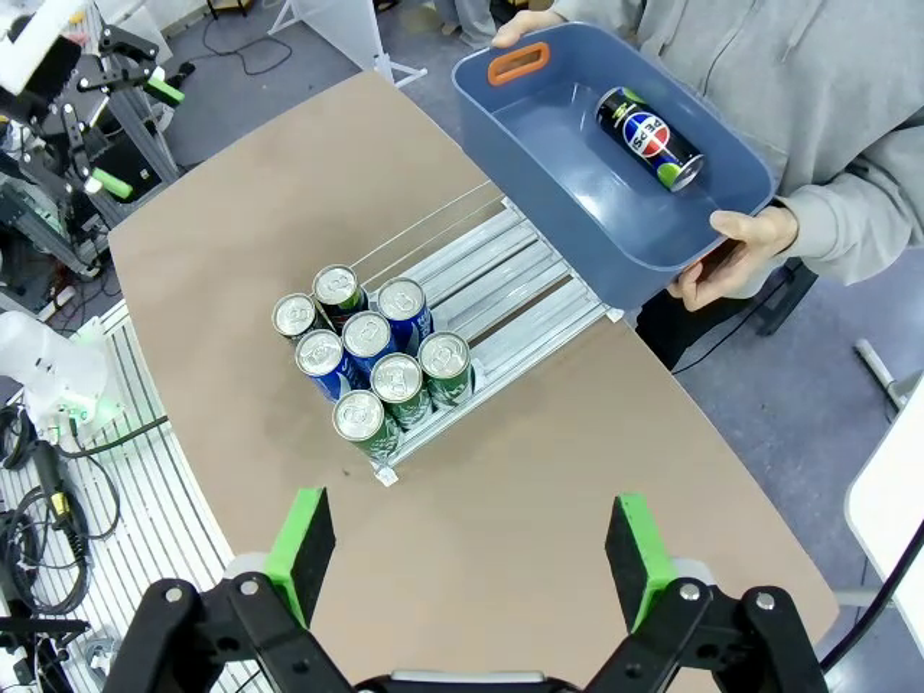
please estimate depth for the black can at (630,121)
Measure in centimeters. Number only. 48.0
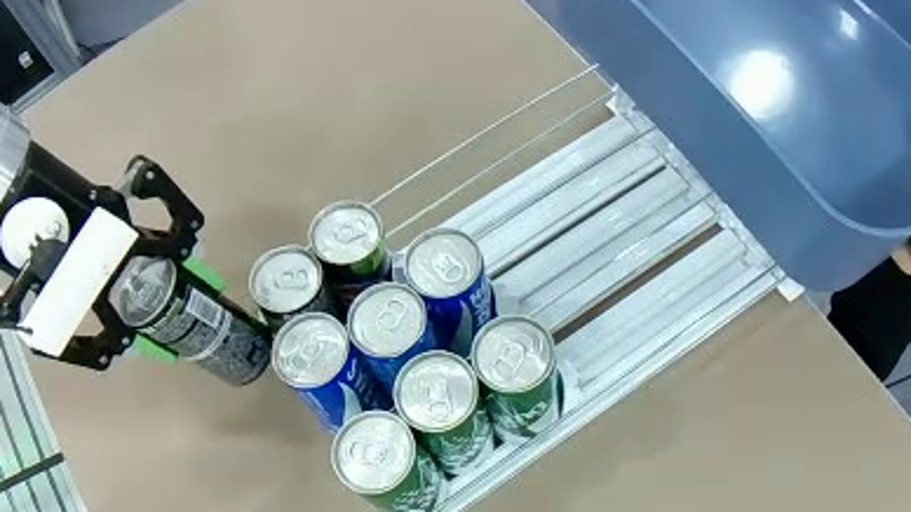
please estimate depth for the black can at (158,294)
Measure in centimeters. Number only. 49.2
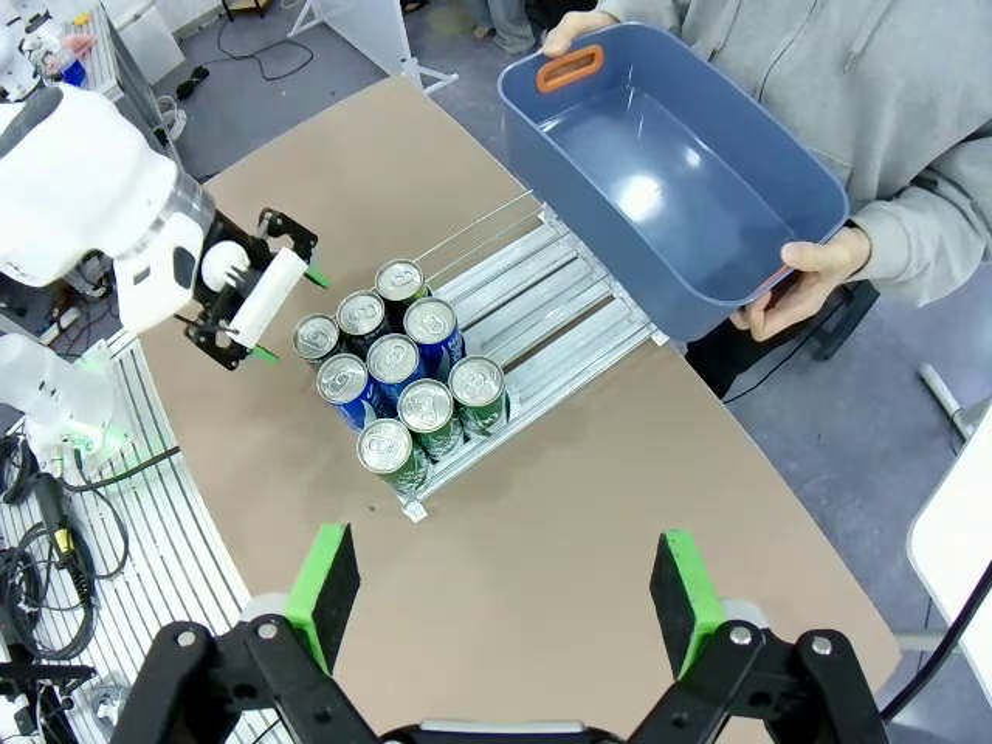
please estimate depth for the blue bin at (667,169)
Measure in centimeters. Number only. 50.6
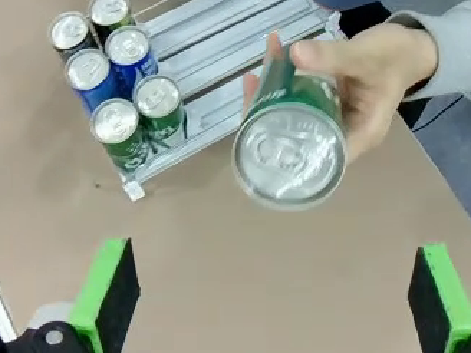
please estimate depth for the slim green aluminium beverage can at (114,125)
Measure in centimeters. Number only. 54.0
